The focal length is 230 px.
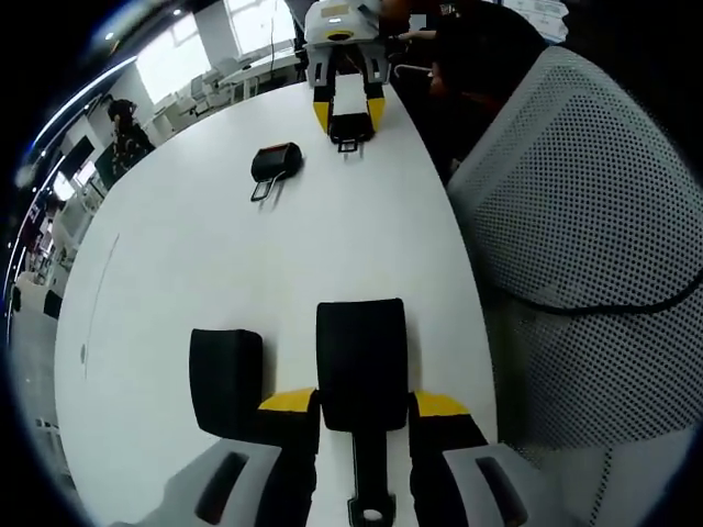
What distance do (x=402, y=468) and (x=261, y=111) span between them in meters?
0.575

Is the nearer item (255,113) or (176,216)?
(176,216)

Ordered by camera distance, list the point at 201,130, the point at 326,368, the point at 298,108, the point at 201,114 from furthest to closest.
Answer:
the point at 201,114, the point at 201,130, the point at 298,108, the point at 326,368

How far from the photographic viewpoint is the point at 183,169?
296mm

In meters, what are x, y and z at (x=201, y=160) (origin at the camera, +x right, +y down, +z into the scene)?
(-0.280, -0.207, 0.294)

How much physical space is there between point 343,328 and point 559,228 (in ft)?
0.496

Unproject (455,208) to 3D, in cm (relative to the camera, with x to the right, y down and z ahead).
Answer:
(9.0, -6.9, 20.4)

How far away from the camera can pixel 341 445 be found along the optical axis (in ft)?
0.390

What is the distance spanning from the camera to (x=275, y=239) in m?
0.191

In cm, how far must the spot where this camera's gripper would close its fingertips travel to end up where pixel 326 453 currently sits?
5.9

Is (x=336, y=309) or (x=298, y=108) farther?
(x=298, y=108)

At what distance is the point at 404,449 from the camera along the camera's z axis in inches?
4.50

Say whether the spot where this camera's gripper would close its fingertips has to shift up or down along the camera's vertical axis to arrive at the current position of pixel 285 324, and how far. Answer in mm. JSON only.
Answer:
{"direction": "up", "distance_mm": 26}

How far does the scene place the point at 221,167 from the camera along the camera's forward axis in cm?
26.7

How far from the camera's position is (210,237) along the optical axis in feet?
0.670

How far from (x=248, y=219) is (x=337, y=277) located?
11.8 centimetres

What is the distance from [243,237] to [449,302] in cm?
18.7

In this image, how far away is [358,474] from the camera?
9.1cm

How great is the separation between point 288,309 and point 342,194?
0.378 feet

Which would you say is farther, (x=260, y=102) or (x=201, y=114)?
(x=201, y=114)

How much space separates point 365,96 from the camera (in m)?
0.324

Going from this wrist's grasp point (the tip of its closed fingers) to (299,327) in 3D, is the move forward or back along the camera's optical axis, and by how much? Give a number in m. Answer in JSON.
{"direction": "forward", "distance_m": 0.040}

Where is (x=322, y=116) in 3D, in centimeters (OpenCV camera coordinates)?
(-5.0, -20.5, 23.8)

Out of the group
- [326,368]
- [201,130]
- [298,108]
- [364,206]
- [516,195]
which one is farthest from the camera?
[201,130]

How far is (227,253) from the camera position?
0.629 feet

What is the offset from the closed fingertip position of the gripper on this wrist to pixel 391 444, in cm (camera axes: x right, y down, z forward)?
(1.5, 4.3, 0.1)

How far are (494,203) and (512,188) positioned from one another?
23 mm
